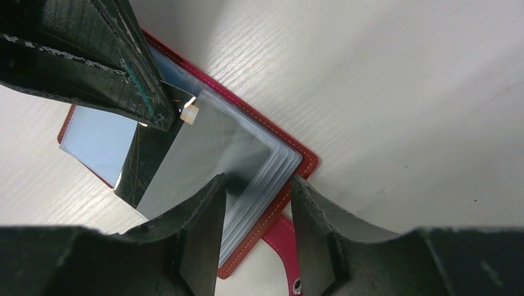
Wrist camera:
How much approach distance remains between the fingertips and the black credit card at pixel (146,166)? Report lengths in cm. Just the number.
1.5
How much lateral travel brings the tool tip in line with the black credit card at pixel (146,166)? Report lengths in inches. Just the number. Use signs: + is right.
-2.7
